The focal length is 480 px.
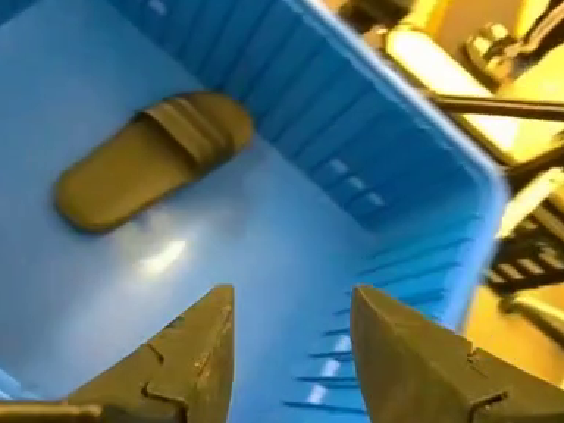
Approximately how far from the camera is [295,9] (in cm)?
46.9

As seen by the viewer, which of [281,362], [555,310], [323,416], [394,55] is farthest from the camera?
[555,310]

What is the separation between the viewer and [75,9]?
56.4 cm

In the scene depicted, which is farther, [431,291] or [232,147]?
[232,147]

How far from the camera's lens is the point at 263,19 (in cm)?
49.5

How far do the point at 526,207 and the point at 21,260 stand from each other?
2.265 feet

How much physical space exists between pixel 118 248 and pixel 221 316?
17.54 inches

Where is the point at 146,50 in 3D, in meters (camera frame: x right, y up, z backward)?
(-0.169, 0.200, -0.589)

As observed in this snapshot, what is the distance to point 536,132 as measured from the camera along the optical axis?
29.39 inches

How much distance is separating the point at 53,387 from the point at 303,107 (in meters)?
0.390

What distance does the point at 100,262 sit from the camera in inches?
19.11

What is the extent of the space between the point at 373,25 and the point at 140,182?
408 mm

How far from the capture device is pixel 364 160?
1.845ft

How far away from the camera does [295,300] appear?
57.3 centimetres

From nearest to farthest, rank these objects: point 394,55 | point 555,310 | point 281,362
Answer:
point 281,362 → point 394,55 → point 555,310

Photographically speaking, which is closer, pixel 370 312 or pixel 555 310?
pixel 370 312

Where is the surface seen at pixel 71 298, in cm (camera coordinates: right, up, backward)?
(-21.0, -8.7, -46.1)

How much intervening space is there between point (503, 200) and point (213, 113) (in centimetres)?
32.6

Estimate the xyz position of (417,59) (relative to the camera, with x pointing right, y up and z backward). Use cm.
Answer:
(20.1, 22.6, -72.4)

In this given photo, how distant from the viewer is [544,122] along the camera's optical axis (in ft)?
2.198

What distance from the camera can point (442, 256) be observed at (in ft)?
1.581

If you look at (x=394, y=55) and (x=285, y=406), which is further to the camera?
(x=394, y=55)

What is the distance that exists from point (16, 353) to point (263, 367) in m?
0.252
